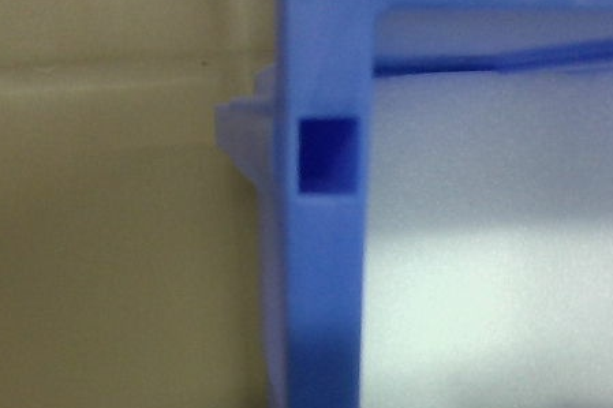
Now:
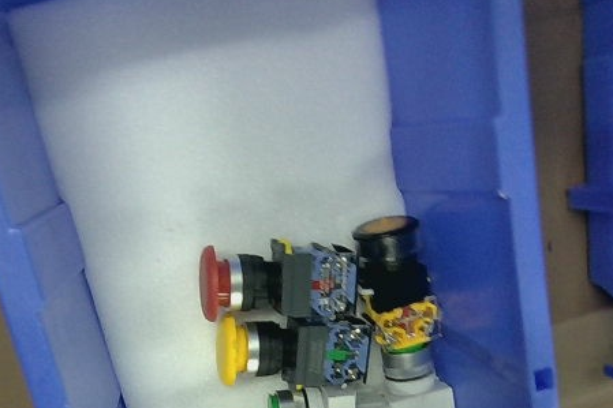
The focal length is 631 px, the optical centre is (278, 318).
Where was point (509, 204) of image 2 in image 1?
out of view
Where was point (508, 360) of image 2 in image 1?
out of view
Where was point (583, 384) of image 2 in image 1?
out of view
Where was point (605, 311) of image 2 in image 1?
out of view
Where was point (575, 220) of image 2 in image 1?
out of view
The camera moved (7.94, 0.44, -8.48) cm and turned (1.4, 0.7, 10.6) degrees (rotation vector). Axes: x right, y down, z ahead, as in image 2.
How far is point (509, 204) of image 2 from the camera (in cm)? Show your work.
Match in image 1: out of view, so can't triangulate
Estimated depth: about 24.1 cm
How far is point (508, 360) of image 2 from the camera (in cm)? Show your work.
Match in image 1: out of view, so can't triangulate
Estimated depth: about 27.2 cm
